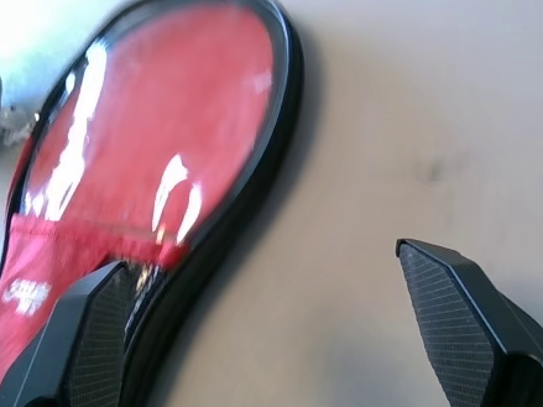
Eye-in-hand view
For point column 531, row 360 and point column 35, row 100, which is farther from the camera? point column 35, row 100
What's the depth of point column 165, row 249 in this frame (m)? 0.216
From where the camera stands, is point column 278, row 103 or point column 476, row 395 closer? point column 476, row 395
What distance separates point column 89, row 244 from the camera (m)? 0.238
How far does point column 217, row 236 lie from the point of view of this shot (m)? 0.218
